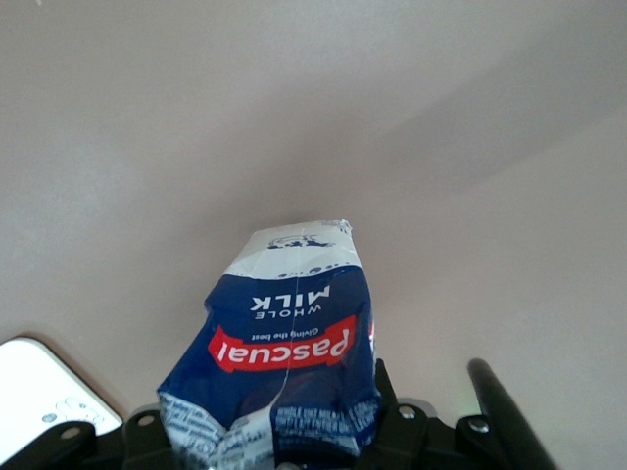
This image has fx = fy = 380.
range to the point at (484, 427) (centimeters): 10.3
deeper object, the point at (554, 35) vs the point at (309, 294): point at (554, 35)
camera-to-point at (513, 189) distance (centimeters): 41.8
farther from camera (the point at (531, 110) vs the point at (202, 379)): point at (531, 110)
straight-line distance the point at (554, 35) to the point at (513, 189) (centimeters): 15.2
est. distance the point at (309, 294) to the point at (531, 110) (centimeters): 34.5
